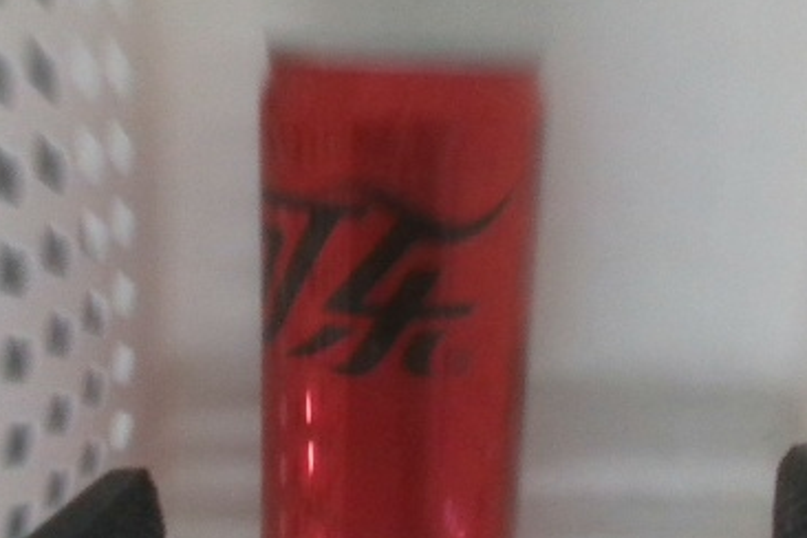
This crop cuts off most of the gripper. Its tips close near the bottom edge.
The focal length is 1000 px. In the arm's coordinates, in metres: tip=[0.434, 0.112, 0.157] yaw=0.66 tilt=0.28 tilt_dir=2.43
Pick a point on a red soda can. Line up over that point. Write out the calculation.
Red soda can: pixel (397, 358)
Spot straight below the gripper: (495, 407)
Offset right in the picture ≈ -0.016 m
Offset up in the picture ≈ 0.012 m
Picture right, in the arm's axes = (cos(yaw), sin(yaw)) = (cos(0.66), sin(0.66)) = (0.790, 0.613)
Picture up, in the arm's axes = (-sin(yaw), cos(yaw)) = (-0.613, 0.790)
Move = offset right * picture right + offset up * picture up = -0.016 * (0.790, 0.613) + 0.012 * (-0.613, 0.790) = (-0.020, 0.000) m
Goal = tip + move = (0.434, 0.112) + (-0.020, 0.000) = (0.414, 0.112) m
Distance to move = sqrt((-0.020)^2 + 0.000^2) = 0.02000 m
Lined up already (within 0.02 m)? 0.02000 >= 0.02, so no
